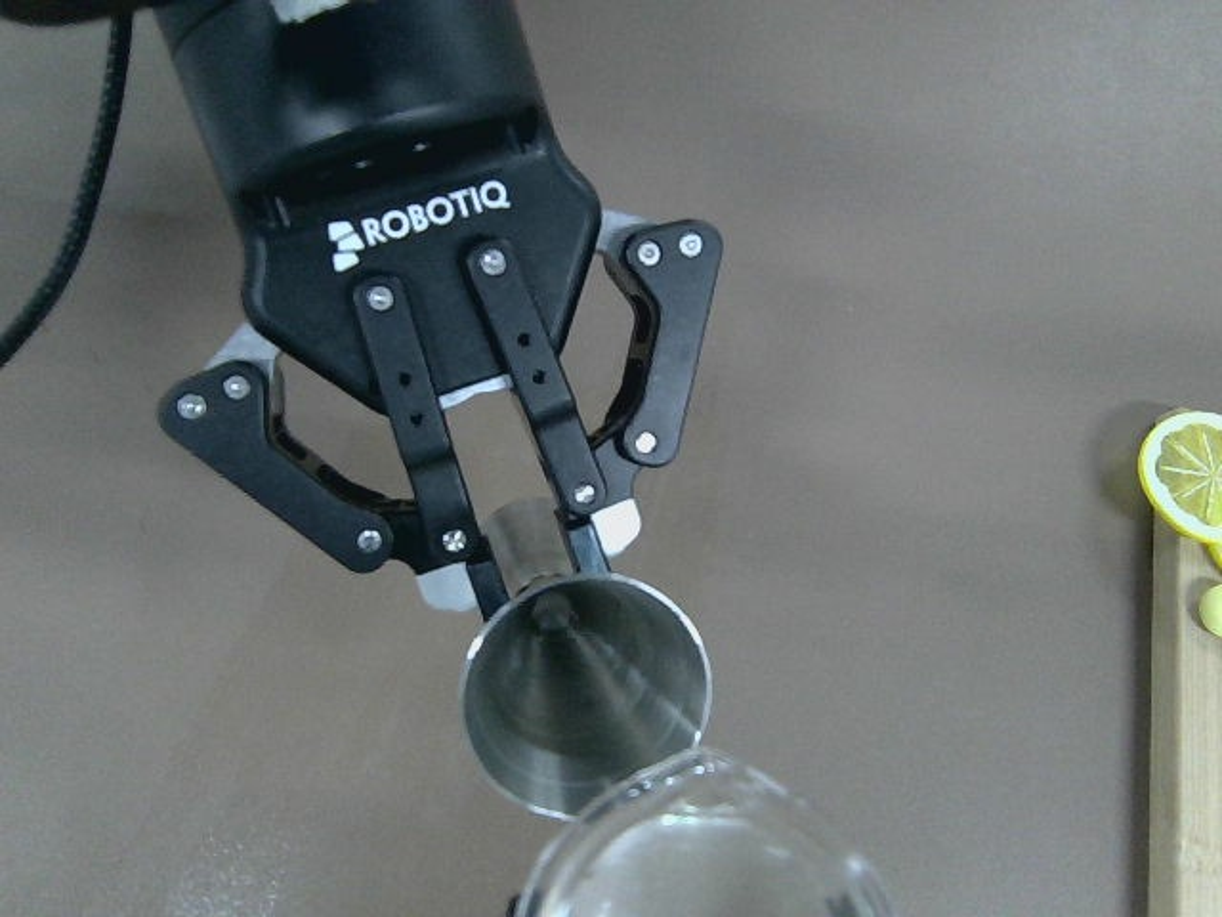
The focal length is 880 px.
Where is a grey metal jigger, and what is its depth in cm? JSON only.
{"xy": [587, 686], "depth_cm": 18.3}
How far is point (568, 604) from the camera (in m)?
0.201
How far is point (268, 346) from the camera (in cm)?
18.3
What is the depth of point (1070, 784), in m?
0.361
